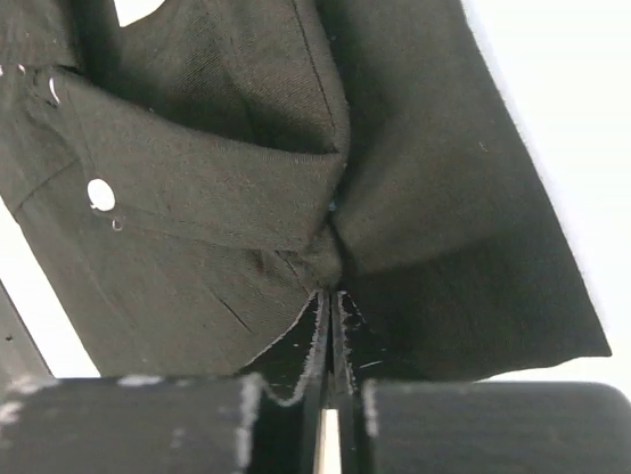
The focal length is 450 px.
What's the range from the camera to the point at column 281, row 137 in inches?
Close to 5.5 inches.
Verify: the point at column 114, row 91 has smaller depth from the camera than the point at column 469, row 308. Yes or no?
No
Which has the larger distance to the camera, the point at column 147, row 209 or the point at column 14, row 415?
The point at column 147, row 209, it's more distant.
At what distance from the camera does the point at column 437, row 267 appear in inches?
Its depth is about 5.3 inches.
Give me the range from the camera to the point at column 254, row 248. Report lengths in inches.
5.9 inches from the camera.
